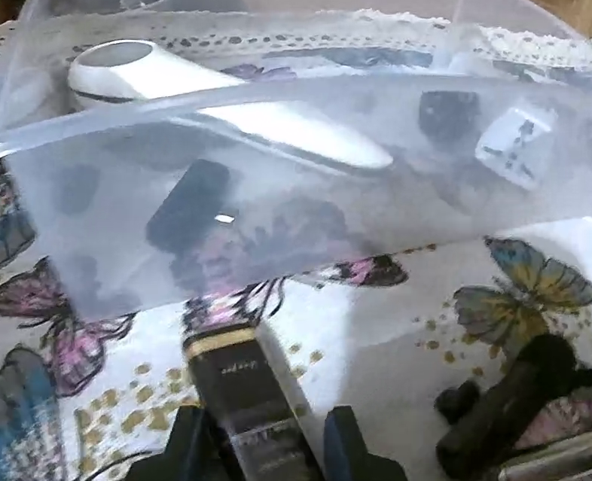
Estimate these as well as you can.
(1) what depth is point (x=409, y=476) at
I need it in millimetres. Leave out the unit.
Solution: 113
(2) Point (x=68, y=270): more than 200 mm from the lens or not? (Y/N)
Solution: N
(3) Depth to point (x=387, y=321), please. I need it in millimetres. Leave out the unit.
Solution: 147
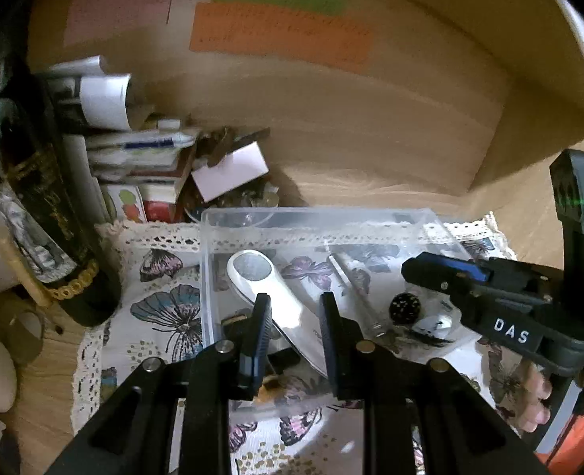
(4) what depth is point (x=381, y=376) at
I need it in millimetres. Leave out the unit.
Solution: 62
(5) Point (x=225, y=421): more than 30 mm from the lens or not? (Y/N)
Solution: Y
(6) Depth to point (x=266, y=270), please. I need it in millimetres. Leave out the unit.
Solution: 200
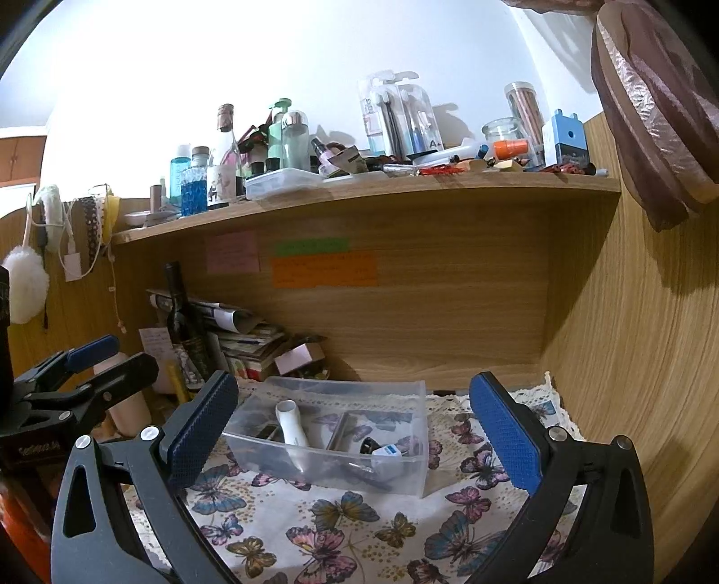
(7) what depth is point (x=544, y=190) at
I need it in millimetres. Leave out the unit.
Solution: 215
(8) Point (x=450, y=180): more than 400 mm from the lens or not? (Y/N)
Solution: N
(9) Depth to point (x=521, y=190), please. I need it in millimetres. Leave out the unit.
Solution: 230
